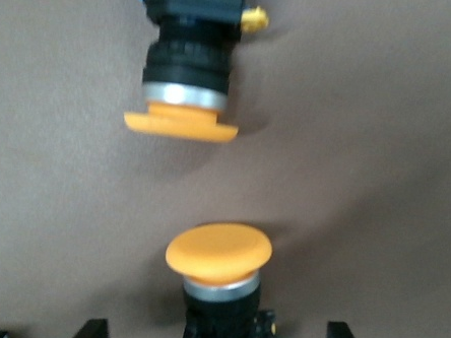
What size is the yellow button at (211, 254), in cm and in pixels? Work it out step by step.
Real size ≈ 3.9 cm
Opposite edges: (166, 254), (271, 254)
Size in the image = 271 - 166 = 105 px
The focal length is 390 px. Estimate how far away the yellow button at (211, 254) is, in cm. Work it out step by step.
Depth = focal length × real size / size in the image = 390 × 3.9 / 105 = 14.5 cm
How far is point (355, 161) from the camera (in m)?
0.156
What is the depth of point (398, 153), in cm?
15.5
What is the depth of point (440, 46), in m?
0.148
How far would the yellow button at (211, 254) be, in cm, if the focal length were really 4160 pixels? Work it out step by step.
Depth = focal length × real size / size in the image = 4160 × 3.9 / 105 = 154.5 cm
